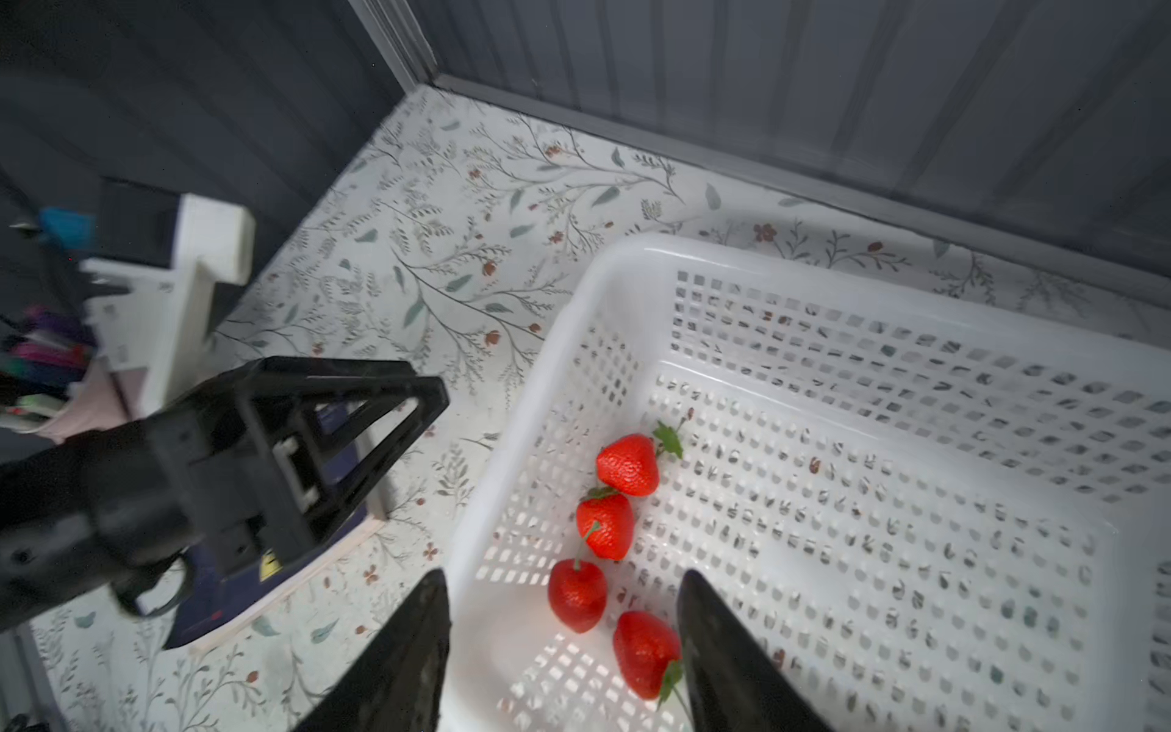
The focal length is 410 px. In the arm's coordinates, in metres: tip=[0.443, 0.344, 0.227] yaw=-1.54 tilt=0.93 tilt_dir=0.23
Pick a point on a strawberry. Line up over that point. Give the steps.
Strawberry: pixel (604, 509)
Going straight down, the gripper lands at: (646, 578)
Gap right in the image ≈ -0.022 m
Gap up in the image ≈ 0.039 m
Image right, in the arm's axes = (cos(yaw), sin(yaw)) = (cos(-1.54), sin(-1.54)) = (0.031, -1.000)
Image up, in the arm's axes = (-sin(yaw), cos(yaw)) = (1.000, 0.031)
Move = gap right × image right + gap up × image up = -0.022 × (0.031, -1.000) + 0.039 × (1.000, 0.031) = (0.038, 0.023) m
Target = tip + move = (0.443, 0.344) + (0.038, 0.023) = (0.481, 0.367) m
Distance to move = √(0.038² + 0.023²) = 0.044 m
Lined up before moving (within 0.02 m)? 0.044 ≥ 0.02, so no
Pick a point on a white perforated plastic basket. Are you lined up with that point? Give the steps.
White perforated plastic basket: pixel (912, 494)
Going straight down, the gripper lands at: (646, 578)
Gap right in the image ≈ 0.169 m
Gap up in the image ≈ 0.047 m
Image right, in the arm's axes = (cos(yaw), sin(yaw)) = (cos(-1.54), sin(-1.54)) = (0.031, -1.000)
Image up, in the arm's axes = (-sin(yaw), cos(yaw)) = (1.000, 0.031)
Move = gap right × image right + gap up × image up = 0.169 × (0.031, -1.000) + 0.047 × (1.000, 0.031) = (0.052, -0.168) m
Target = tip + move = (0.443, 0.344) + (0.052, -0.168) = (0.495, 0.176) m
Distance to move = √(0.052² + (-0.168)²) = 0.176 m
Lined up (within 0.02 m)? 0.176 ≥ 0.02, so no
